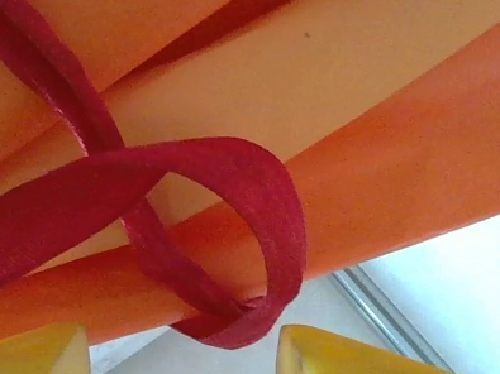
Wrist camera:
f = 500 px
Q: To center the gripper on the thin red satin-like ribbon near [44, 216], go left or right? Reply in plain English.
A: To bring the tool in line with the thin red satin-like ribbon near [44, 216], nudge it left.
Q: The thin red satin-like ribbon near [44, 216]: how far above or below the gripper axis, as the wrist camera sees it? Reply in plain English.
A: The gripper's vertical error to the thin red satin-like ribbon near [44, 216], expressed in its own frame, is 2.8cm up.
